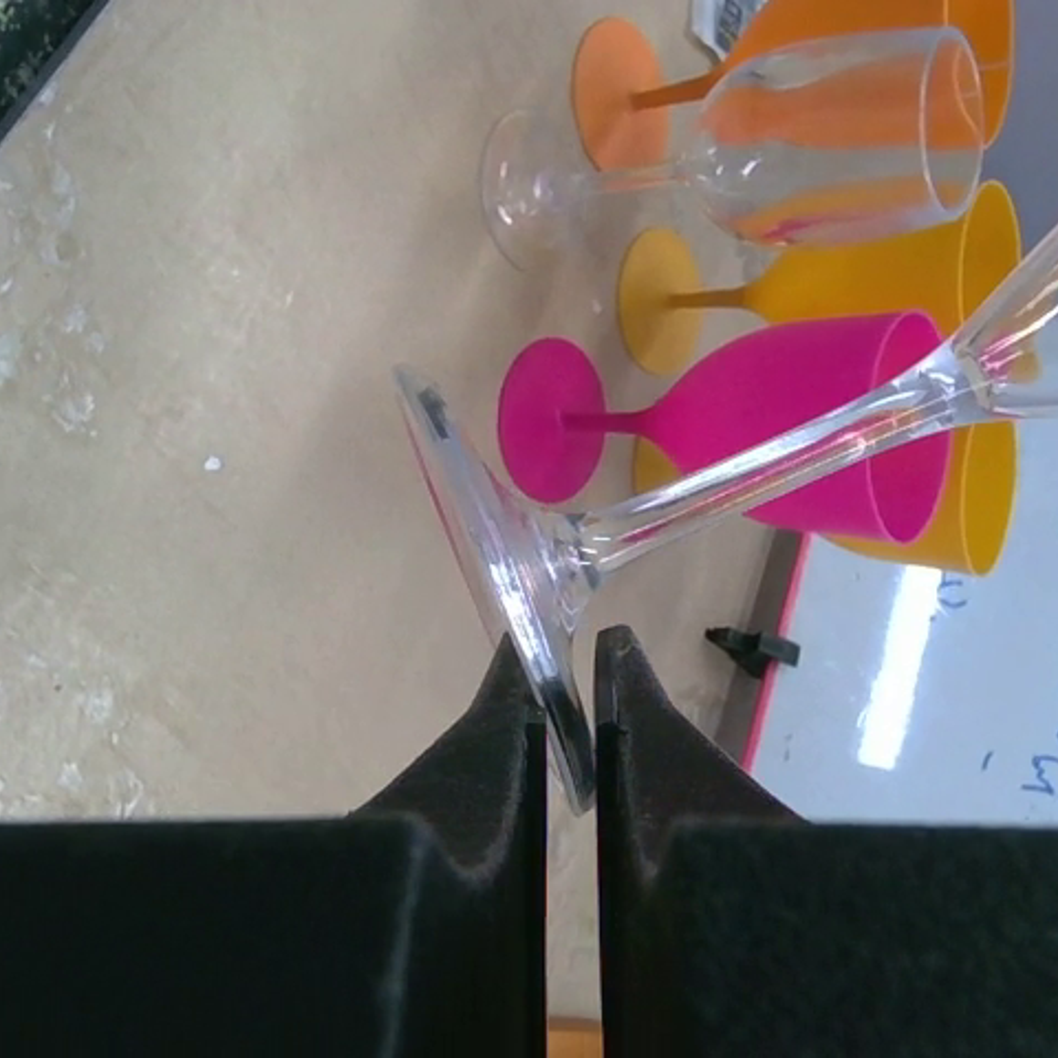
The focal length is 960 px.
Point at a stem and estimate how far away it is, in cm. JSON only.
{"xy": [926, 402], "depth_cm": 15.4}
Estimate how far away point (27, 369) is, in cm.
26.1
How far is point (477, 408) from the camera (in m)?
0.398
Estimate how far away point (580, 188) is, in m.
0.435
